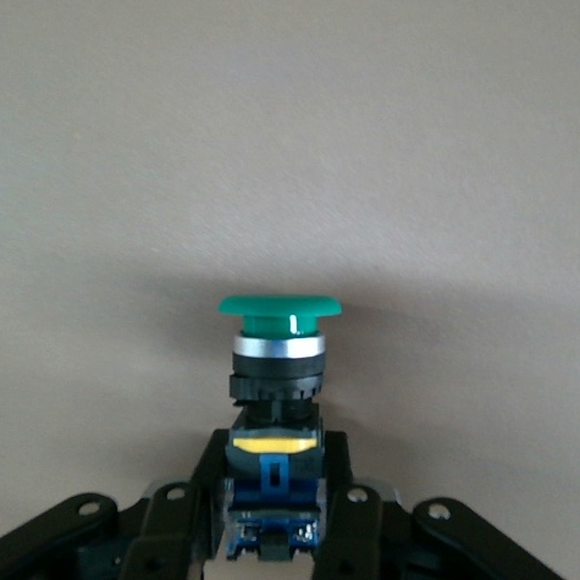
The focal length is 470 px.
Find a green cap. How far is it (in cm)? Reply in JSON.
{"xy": [270, 316], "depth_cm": 13.9}
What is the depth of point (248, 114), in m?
0.178
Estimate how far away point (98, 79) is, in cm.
18.0
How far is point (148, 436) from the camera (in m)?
0.181
